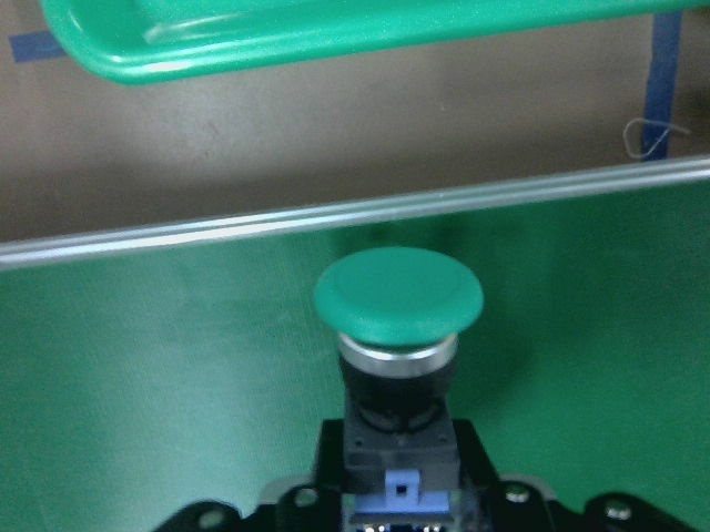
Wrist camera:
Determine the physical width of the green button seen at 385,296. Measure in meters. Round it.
Probably around 0.04m.
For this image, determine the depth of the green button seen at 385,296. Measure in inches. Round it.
About 5in from the camera.
